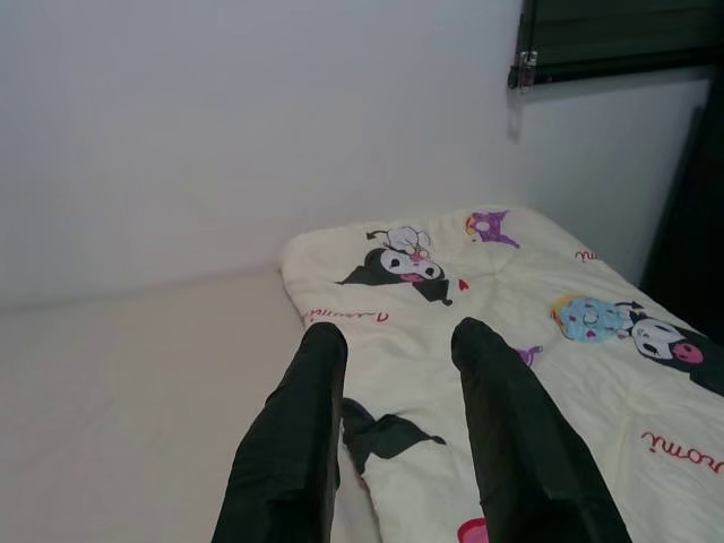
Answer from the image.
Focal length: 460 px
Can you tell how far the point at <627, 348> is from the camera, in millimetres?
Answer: 696mm.
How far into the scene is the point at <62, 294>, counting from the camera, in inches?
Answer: 36.4in.
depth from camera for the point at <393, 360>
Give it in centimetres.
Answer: 67.8cm.
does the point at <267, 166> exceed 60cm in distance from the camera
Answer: Yes.
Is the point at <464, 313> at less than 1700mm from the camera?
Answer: Yes.
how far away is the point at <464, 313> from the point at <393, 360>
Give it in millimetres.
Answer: 166mm.
